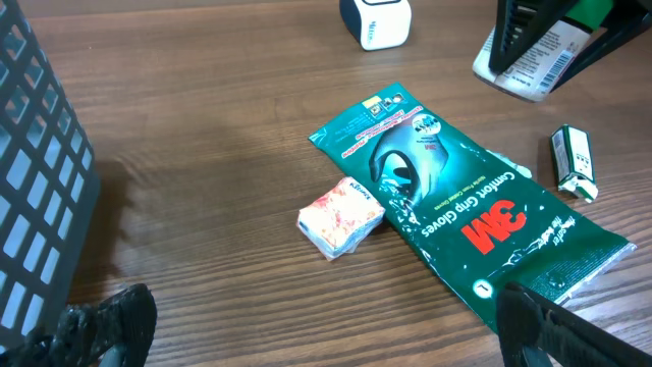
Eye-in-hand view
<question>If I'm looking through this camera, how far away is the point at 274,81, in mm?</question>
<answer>approx. 480 millimetres</answer>
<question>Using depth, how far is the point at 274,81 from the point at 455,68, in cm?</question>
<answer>approx. 28.9 centimetres</answer>
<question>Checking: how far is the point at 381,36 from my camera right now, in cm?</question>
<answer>approx. 52.7 centimetres</answer>
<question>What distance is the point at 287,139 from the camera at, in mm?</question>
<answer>approx. 411 millimetres</answer>
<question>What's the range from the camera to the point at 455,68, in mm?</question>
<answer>approx. 527 millimetres</answer>
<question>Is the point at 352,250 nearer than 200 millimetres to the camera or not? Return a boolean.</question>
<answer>false</answer>
